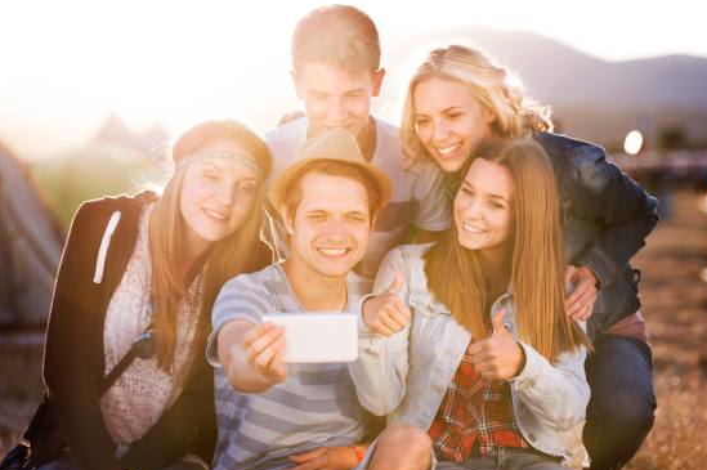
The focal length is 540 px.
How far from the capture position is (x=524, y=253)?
105 inches

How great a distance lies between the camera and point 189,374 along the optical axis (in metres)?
2.85

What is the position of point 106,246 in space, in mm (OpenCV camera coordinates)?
(-1222, 57, 2646)

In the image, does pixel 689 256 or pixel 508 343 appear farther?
pixel 689 256

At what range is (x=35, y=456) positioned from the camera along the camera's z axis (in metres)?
2.62

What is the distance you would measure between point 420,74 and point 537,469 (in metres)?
2.12

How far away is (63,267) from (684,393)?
5182mm

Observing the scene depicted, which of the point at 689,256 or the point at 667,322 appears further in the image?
the point at 689,256

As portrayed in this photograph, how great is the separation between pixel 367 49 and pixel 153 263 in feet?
5.51

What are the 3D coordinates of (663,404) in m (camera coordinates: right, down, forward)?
(2.66, 1.46, 4.70)

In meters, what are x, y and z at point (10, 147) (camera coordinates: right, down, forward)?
(-3.82, -0.98, 5.94)

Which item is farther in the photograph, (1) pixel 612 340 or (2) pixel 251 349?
(1) pixel 612 340

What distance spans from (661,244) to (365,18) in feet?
44.1

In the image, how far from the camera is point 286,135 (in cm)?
347

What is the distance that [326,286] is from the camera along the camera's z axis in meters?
2.51

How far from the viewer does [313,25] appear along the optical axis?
10.3 ft

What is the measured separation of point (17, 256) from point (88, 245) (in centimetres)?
386

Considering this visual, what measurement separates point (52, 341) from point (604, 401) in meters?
2.86

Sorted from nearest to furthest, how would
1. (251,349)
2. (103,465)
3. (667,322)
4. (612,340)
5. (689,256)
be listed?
(251,349) < (103,465) < (612,340) < (667,322) < (689,256)

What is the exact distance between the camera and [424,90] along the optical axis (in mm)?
3060

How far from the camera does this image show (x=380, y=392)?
94.0 inches

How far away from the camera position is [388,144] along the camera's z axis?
348cm

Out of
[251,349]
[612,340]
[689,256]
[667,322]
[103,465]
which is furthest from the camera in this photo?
[689,256]
